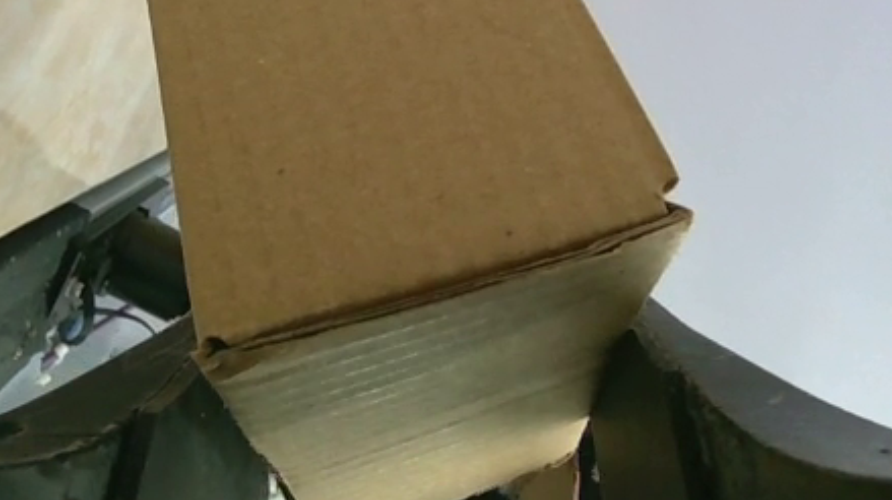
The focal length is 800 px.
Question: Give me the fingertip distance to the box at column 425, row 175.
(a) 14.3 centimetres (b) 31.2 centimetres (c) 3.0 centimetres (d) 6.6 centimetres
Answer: (d)

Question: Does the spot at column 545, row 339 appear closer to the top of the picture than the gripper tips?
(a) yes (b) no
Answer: (b)

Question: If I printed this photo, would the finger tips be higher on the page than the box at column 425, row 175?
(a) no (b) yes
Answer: (a)

